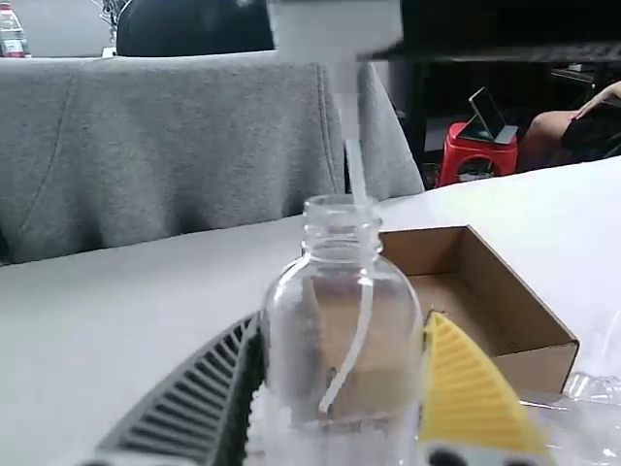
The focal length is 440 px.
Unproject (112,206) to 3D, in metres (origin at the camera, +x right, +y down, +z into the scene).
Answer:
(-0.207, -0.029, 0.453)

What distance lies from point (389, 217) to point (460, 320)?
190mm

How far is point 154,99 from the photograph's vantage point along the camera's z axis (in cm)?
40.1

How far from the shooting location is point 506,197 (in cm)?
55.7

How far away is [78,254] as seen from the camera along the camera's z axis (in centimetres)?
49.6

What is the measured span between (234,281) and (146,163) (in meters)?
0.147

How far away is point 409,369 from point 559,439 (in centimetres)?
22.2

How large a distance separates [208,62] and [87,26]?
191.1 cm

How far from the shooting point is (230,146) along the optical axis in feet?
1.482

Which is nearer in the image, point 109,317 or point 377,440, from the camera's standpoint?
point 377,440

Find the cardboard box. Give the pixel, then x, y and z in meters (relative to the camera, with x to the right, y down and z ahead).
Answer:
(505, 302), at (0.151, 0.053, 0.345)

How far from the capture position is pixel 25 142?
1.291 ft

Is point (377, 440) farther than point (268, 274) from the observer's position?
No

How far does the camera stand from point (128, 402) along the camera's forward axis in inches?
12.22

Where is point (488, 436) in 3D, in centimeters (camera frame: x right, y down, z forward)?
(3.2, 3.7, 8.1)

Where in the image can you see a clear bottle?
(335, 311)

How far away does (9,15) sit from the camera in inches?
71.53

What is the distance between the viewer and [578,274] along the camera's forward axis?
40.8 centimetres

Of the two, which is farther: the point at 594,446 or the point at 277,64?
the point at 277,64
